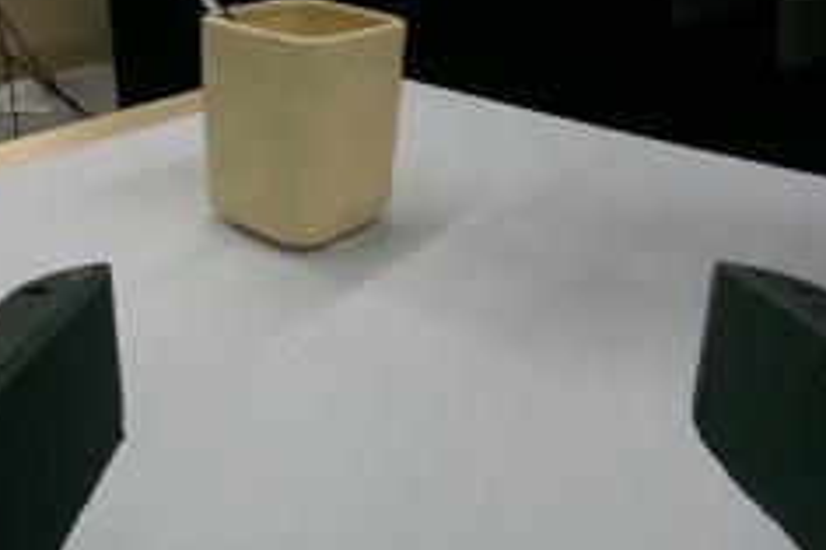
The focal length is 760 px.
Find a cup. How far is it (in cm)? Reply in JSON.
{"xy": [302, 57], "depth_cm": 34.2}
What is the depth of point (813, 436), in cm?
8.4
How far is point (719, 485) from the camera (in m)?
0.266
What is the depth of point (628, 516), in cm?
25.1
